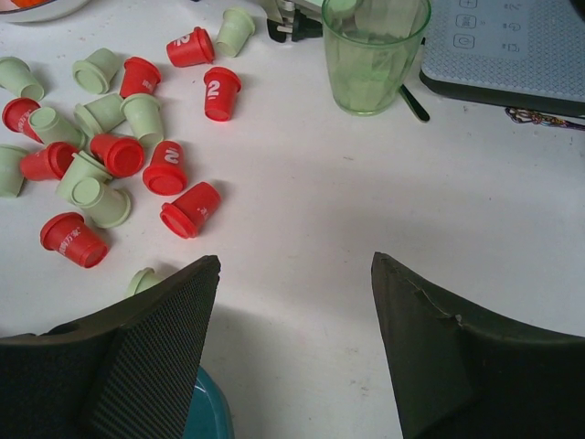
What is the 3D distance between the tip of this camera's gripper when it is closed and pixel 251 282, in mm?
140

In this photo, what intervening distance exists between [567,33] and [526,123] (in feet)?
0.257

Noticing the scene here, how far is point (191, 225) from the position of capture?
0.280 meters

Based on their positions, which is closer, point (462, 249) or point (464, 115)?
point (462, 249)

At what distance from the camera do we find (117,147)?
1.012ft

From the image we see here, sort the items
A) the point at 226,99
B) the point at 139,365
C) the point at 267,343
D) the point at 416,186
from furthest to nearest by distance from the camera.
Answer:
the point at 226,99
the point at 416,186
the point at 267,343
the point at 139,365

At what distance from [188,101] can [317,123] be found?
135 mm

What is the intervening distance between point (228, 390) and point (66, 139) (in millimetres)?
266

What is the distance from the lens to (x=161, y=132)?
13.19 inches

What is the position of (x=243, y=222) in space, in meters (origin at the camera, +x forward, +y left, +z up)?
(0.305, 0.044, -0.001)

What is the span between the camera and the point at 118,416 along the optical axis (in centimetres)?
7.2

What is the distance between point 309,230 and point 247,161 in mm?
90

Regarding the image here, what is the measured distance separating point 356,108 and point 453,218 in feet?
0.437

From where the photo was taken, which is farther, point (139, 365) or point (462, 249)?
point (462, 249)

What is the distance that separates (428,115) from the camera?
0.339 metres

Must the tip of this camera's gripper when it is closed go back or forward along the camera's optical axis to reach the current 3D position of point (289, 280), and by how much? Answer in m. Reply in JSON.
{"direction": "forward", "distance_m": 0.132}

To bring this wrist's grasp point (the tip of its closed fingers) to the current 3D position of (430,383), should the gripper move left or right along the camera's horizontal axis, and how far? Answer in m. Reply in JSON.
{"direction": "right", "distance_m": 0.038}

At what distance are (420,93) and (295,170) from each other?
14.9 cm

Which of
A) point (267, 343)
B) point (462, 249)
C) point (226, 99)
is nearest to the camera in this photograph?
point (267, 343)

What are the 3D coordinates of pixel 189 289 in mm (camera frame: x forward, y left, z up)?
(115, 34, -22)

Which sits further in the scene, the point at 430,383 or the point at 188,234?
the point at 188,234

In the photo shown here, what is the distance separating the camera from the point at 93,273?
0.295 meters

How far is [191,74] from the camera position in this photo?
1.254ft

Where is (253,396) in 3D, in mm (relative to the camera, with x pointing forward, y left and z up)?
(249, 29, -122)

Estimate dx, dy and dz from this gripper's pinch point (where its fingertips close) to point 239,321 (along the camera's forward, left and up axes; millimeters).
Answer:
(122, 37, -57)

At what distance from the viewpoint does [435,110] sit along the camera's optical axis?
34.2 cm

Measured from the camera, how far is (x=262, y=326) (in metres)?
0.268
